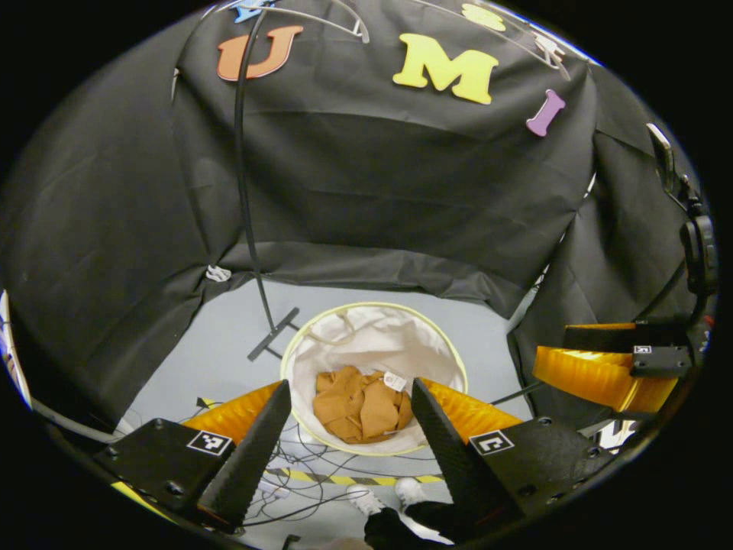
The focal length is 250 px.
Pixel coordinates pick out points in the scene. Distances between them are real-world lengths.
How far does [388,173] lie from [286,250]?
586 mm

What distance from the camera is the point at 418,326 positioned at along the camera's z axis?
1.658ft

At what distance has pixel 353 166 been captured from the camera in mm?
749

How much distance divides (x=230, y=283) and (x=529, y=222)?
1.415 metres

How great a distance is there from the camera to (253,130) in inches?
24.34

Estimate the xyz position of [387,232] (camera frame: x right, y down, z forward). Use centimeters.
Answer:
(8.5, -19.4, 98.2)

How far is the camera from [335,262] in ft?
3.669

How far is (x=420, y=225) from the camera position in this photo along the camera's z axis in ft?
3.123

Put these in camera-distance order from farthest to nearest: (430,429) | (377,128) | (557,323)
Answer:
(557,323)
(377,128)
(430,429)

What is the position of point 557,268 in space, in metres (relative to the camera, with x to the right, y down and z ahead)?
(0.843, -0.038, 0.844)

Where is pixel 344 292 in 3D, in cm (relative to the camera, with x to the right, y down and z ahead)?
(-10.3, 9.2, 116.0)

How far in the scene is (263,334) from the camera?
918 millimetres

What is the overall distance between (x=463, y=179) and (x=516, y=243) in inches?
16.70

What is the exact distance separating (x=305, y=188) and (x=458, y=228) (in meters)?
0.623

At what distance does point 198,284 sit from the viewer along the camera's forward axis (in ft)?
3.266

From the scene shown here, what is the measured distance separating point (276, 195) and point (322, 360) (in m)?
0.671

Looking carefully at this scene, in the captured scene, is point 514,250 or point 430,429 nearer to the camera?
point 430,429

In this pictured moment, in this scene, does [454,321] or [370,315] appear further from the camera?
[454,321]

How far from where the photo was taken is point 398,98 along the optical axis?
1.812 feet

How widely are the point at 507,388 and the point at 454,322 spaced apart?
0.430 meters

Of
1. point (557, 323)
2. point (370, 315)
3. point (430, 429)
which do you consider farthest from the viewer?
point (557, 323)

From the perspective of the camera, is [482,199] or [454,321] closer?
[482,199]

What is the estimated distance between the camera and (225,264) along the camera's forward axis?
1042 millimetres
